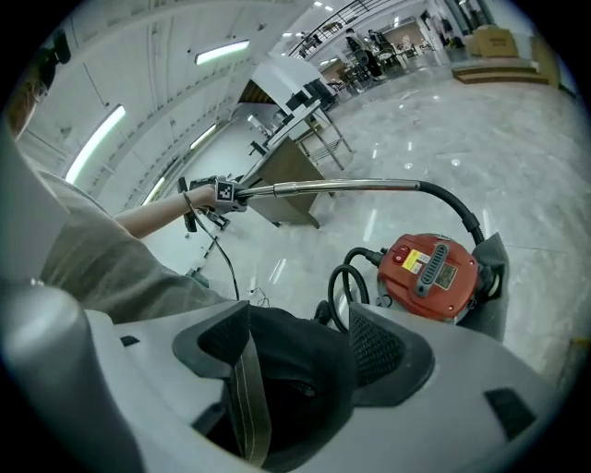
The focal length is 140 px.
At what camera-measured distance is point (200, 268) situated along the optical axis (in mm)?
4372

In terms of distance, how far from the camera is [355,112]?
2572 millimetres

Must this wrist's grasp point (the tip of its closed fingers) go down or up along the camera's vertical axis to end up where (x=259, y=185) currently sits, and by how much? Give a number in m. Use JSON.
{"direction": "up", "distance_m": 0.462}

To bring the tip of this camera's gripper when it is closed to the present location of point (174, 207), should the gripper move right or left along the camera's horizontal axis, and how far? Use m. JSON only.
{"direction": "left", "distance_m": 0.277}

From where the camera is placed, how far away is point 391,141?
1.216 m

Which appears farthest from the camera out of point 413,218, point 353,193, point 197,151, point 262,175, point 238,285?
point 197,151

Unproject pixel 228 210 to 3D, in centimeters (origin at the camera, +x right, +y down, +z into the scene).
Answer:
(-18.5, -7.1, 35.7)

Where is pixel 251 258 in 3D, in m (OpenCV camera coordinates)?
(-0.646, 0.322, 1.955)

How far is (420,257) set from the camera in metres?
0.293

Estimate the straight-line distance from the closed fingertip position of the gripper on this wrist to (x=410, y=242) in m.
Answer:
0.414

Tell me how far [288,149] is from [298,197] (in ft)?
1.362

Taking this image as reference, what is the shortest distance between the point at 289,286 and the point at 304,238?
0.485 m

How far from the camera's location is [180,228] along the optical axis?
396.6 centimetres

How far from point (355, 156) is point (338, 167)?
26.5 cm

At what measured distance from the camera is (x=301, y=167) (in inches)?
45.23

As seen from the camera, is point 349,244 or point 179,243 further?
point 179,243

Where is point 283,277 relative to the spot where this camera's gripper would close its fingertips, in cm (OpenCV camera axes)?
(-10.7, 33.6, 116.3)

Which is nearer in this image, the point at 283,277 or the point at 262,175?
the point at 262,175

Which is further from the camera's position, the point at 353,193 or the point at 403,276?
the point at 353,193

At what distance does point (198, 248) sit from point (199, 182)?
16.878 ft

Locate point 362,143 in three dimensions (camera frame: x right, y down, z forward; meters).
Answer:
(0.907, -1.267, 1.601)

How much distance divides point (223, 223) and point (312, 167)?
4316mm

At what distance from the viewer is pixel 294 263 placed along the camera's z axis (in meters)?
1.276

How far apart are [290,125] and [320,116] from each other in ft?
9.293

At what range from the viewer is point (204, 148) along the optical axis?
408.5 cm

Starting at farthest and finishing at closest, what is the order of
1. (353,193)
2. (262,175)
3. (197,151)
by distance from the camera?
(197,151) > (353,193) > (262,175)

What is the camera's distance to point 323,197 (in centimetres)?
153.7
